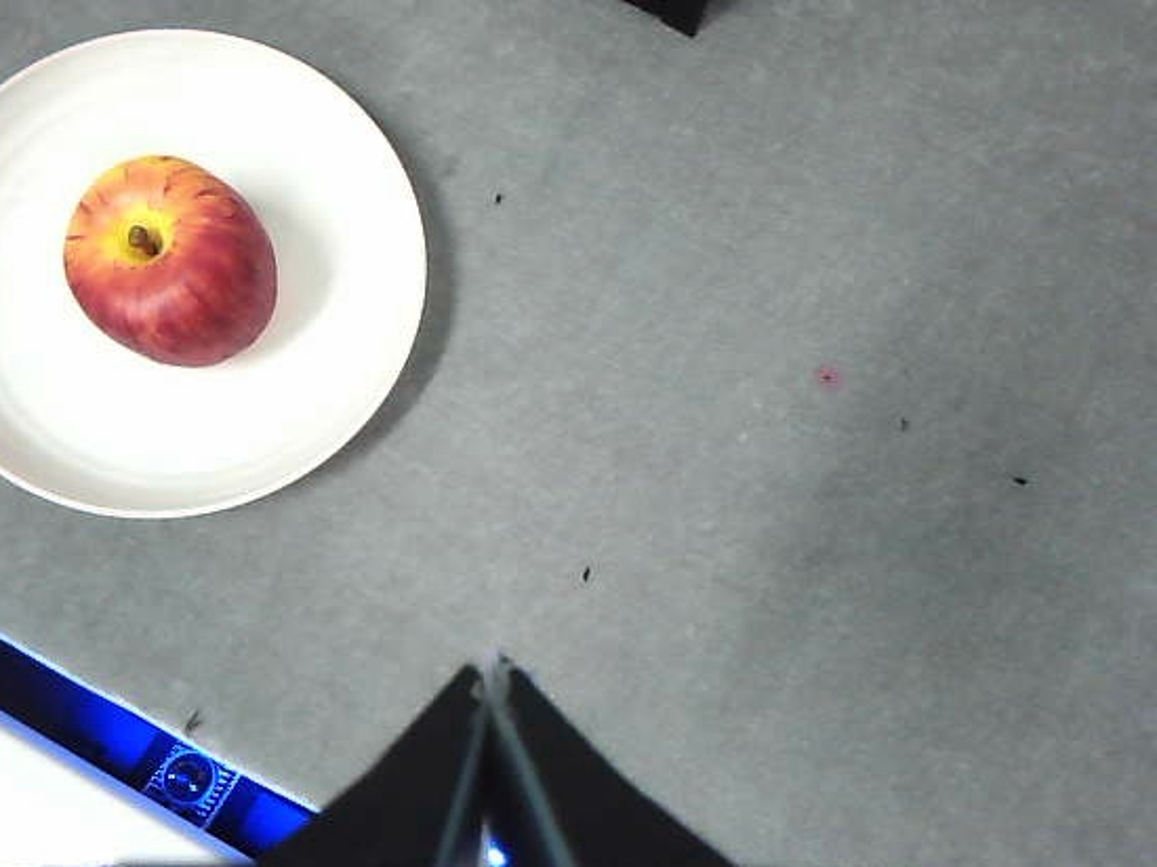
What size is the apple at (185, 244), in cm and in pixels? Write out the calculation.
Actual size ≈ 6.6 cm
Edge pixels: (121, 341), (226, 184)
Apparent size = sqrt((226 - 121)^2 + (341 - 184)^2) = 189 px
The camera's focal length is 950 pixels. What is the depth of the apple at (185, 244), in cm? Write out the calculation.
Distance from the camera = focal length * actual size / apparent size = 950 * 6.6 / 189 = 33.2 cm
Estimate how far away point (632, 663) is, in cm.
37.5
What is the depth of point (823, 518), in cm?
38.9
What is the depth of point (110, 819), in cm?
35.3
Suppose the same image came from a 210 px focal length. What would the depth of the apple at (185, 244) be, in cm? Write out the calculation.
Distance from the camera = focal length * actual size / apparent size = 210 * 6.6 / 189 = 7.3 cm
